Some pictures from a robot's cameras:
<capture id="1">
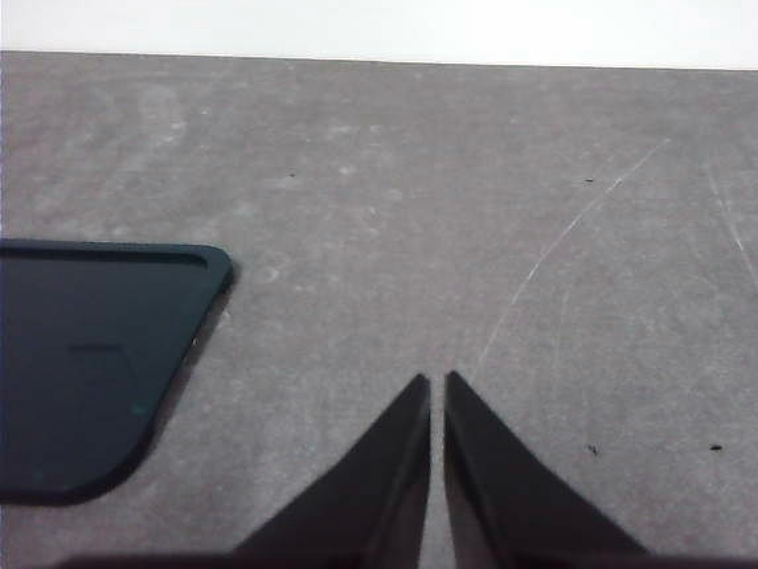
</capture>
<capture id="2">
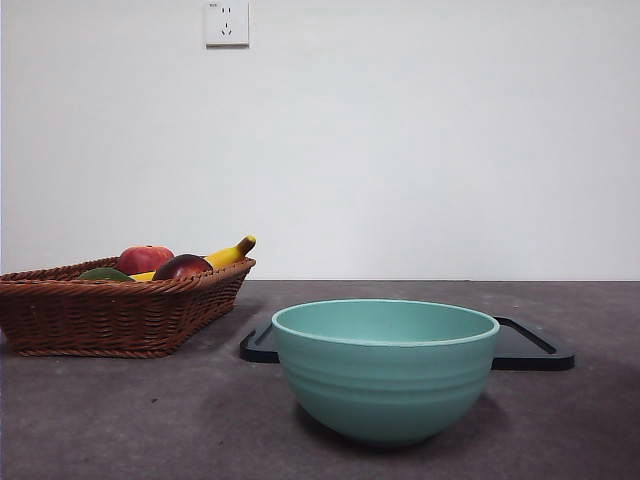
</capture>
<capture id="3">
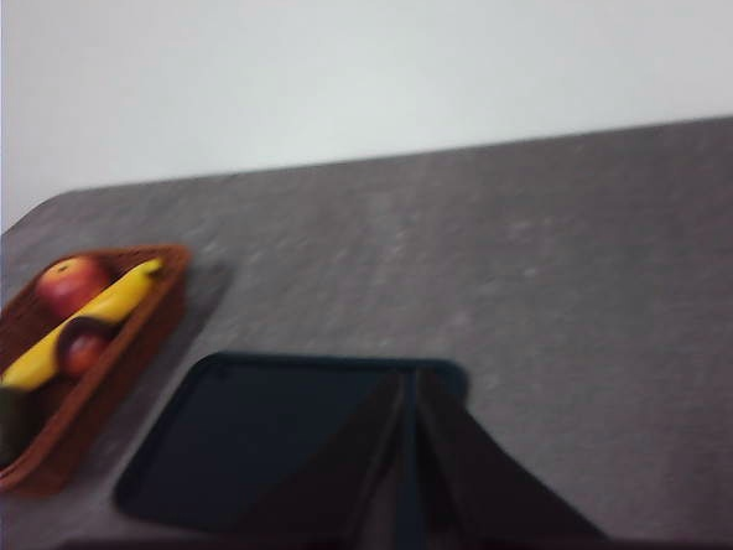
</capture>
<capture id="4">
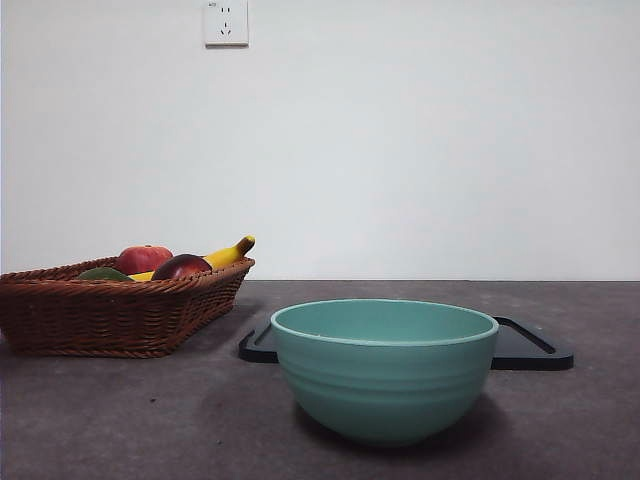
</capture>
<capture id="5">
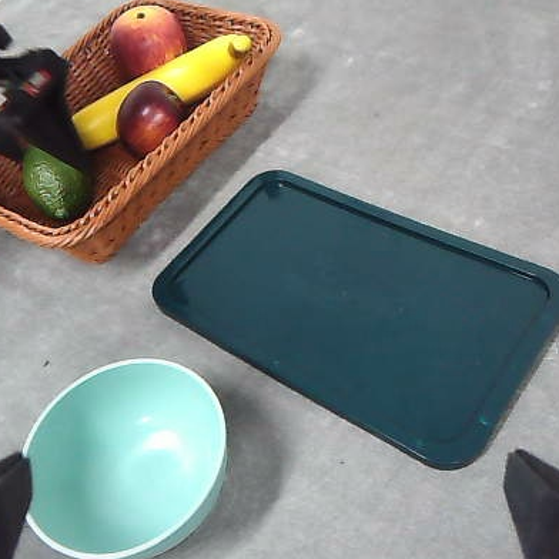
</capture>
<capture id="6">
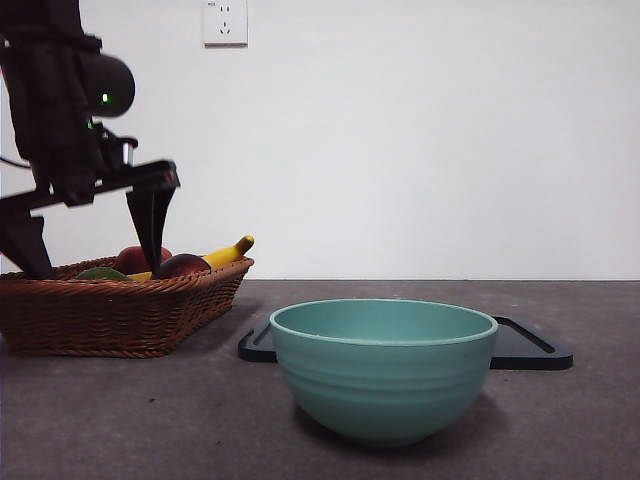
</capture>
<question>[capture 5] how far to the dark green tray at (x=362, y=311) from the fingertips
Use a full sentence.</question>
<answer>The gap from the gripper tips to the dark green tray at (x=362, y=311) is around 0.332 m.</answer>
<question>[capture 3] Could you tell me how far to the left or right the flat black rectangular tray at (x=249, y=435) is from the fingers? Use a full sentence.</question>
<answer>Measured left/right from the fingertips, the flat black rectangular tray at (x=249, y=435) sits 0.129 m to the left.</answer>
